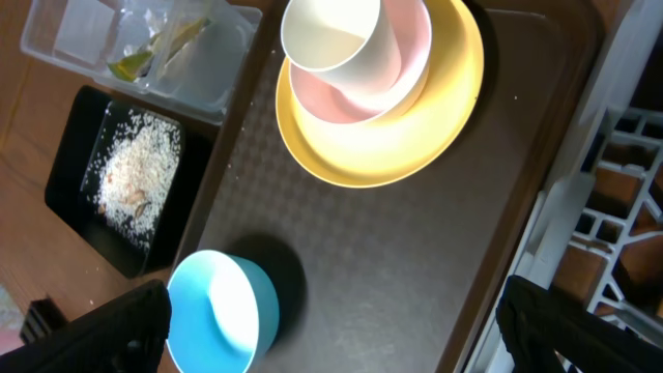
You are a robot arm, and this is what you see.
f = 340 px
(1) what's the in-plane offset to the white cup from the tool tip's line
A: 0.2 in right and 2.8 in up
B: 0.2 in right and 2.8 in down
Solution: A
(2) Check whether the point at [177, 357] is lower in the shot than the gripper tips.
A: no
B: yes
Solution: B
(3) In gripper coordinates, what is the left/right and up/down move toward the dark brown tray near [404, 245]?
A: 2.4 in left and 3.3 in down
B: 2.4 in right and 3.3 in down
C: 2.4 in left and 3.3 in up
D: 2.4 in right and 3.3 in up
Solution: B
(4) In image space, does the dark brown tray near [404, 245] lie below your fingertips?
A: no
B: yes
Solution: A
